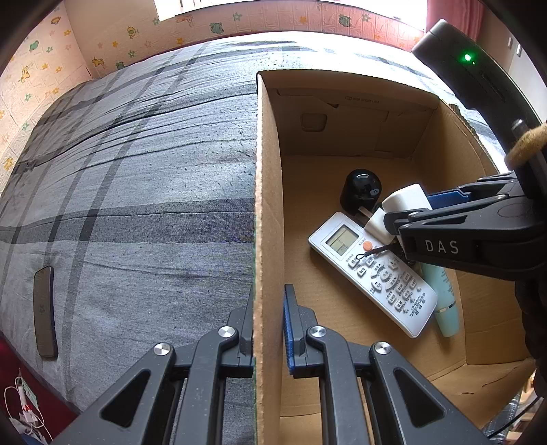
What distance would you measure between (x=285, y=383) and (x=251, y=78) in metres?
0.520

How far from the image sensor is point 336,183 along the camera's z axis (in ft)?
0.744

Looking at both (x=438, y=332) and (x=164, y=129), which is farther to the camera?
(x=164, y=129)

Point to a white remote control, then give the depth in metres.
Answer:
(373, 270), 0.161 metres

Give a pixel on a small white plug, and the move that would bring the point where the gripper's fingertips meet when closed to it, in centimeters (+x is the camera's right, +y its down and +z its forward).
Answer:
[378, 224], offset (9.8, -4.6, 4.1)

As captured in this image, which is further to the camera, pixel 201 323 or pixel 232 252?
pixel 232 252

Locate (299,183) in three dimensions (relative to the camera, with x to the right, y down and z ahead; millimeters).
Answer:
(34, -59, 228)

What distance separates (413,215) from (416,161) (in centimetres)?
19.4

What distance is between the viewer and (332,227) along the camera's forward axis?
188 millimetres

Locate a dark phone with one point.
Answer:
(44, 312)

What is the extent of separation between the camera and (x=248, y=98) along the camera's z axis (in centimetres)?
32.3

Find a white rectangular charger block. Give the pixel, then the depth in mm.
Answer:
(407, 200), 141 mm

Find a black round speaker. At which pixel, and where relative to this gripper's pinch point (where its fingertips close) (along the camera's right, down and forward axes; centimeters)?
(359, 190), offset (8.5, -7.9, 5.2)

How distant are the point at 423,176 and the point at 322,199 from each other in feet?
0.521

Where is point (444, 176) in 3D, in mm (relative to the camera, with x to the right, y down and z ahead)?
(210, -72, 179)

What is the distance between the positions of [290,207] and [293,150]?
80 millimetres

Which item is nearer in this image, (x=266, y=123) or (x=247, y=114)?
(x=266, y=123)

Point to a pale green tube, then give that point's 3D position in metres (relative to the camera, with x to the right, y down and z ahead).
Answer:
(444, 301), at (0.162, 0.060, 0.137)

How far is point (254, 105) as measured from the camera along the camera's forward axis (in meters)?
0.309

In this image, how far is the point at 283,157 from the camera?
246 mm

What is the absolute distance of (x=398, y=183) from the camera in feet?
0.734

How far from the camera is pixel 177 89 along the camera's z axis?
1.261 ft

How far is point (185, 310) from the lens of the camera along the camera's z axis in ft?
0.580
